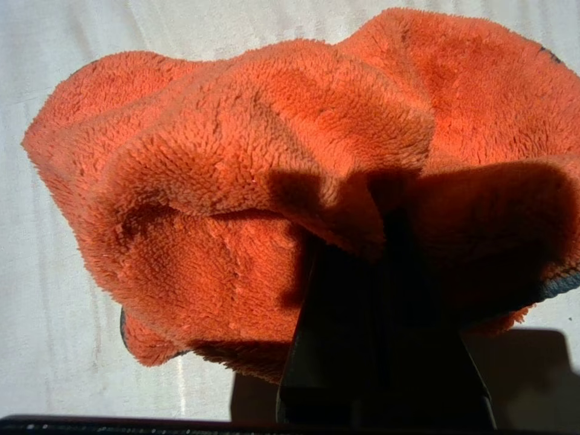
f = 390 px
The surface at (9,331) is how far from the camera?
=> 6.6 inches
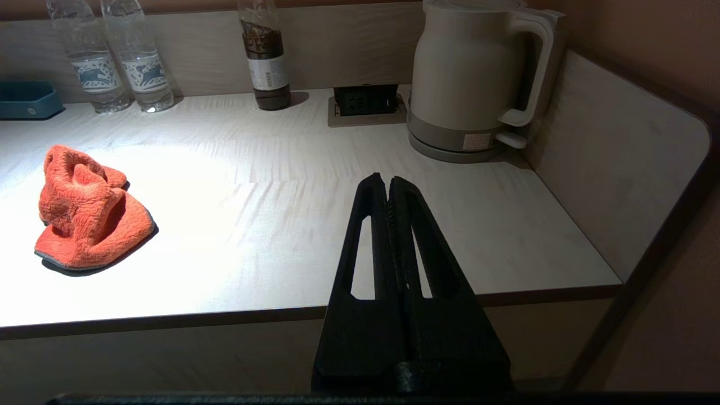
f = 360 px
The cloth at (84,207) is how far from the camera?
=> 14.3 inches
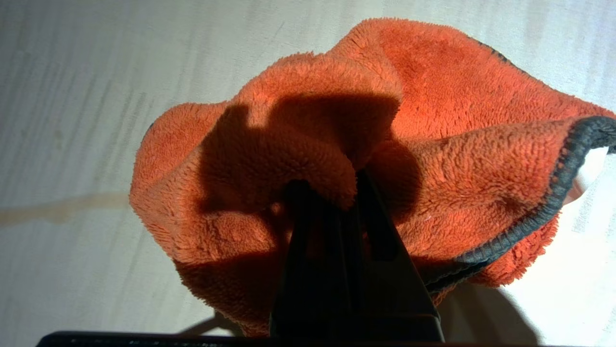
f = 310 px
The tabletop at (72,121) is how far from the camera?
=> 6.6 inches
